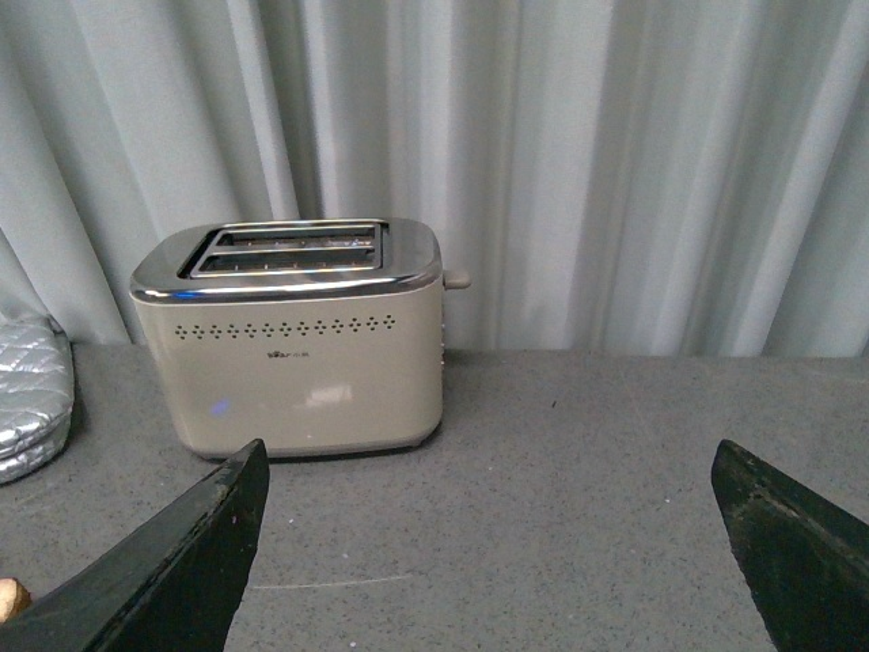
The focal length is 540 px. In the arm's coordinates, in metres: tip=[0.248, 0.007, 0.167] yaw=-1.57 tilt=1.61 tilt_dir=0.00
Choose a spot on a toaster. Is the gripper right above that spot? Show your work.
Toaster: at (293, 333)
Spot straight below the gripper: below the image
Error right in the image ≈ -0.123 m
Error up in the image ≈ 0.296 m
Image right, in the arm's axes = (cos(yaw), sin(yaw)) = (cos(-1.57), sin(-1.57)) = (0.001, -1.000)
Image up, in the arm's axes = (-sin(yaw), cos(yaw)) = (1.000, 0.001)
Move = error right * image right + error up * image up = -0.123 * (0.001, -1.000) + 0.296 * (1.000, 0.001) = (0.296, 0.123) m
Goal = tip + move = (0.248, 0.007) + (0.296, 0.123) = (0.544, 0.130) m
Length of the move = sqrt(0.296^2 + 0.123^2) = 0.321 m
Lined up (within 0.02 m)? 0.321 >= 0.02, so no
